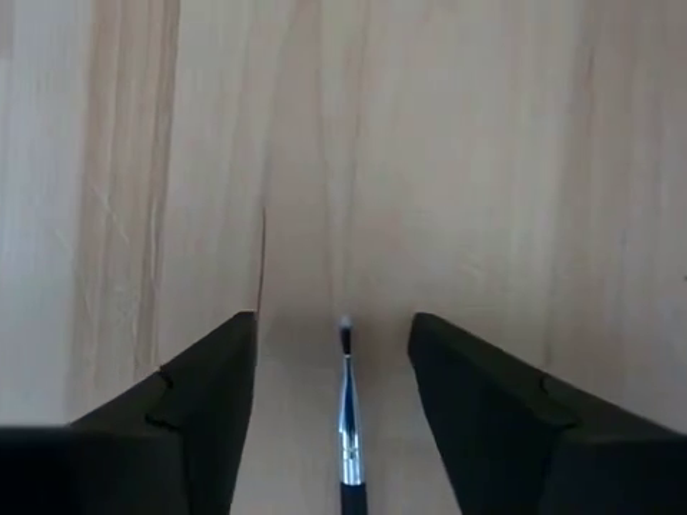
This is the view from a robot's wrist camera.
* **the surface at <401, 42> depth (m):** 0.11
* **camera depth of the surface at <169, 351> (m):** 0.11
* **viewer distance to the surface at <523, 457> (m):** 0.07
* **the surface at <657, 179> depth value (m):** 0.11
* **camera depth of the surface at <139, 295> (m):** 0.11
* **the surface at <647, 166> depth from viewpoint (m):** 0.11
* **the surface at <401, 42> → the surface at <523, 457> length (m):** 0.09
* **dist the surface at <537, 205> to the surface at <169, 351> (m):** 0.09
